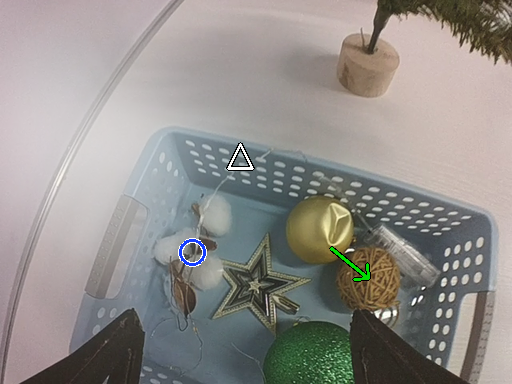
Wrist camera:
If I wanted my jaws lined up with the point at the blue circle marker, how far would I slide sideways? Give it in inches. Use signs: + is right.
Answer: -2
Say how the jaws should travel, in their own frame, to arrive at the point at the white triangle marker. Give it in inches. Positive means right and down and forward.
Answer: 0, -1, 5
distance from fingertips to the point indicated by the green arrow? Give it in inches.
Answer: 5
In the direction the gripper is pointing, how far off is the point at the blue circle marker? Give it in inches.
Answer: 5
